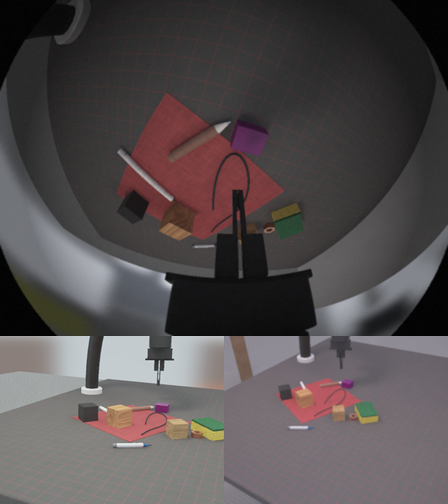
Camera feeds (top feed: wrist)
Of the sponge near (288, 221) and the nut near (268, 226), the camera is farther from the nut.
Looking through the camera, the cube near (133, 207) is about 9.5 inches away.
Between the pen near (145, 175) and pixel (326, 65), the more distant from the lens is the pen near (145, 175).
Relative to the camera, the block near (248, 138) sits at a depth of 6.9 inches.
